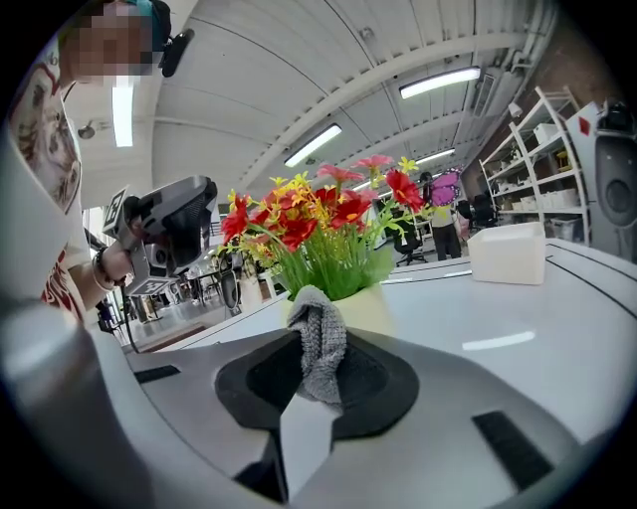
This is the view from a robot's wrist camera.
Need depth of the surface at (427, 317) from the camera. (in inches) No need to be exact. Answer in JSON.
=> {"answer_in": 7}
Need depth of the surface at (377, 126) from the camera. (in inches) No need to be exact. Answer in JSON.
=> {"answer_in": 97}
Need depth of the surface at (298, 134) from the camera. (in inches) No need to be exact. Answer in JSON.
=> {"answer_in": 81}
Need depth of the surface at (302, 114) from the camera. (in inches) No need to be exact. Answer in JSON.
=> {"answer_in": 72}
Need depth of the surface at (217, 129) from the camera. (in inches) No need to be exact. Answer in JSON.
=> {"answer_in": 61}
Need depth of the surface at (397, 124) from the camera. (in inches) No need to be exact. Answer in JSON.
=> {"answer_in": 95}
